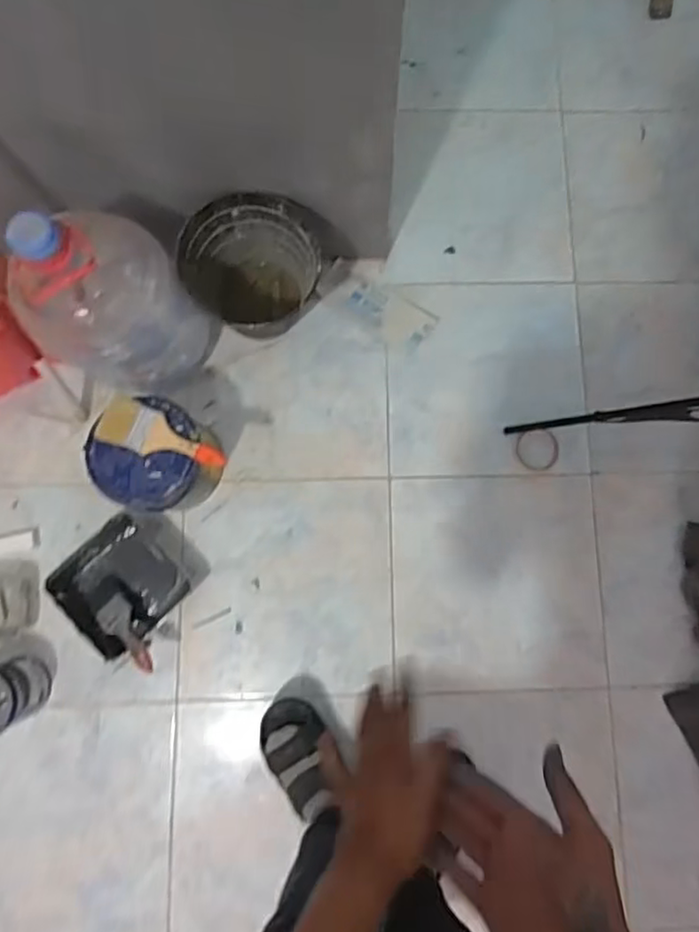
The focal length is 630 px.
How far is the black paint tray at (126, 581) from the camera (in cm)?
115.9
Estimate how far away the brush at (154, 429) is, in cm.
102.6
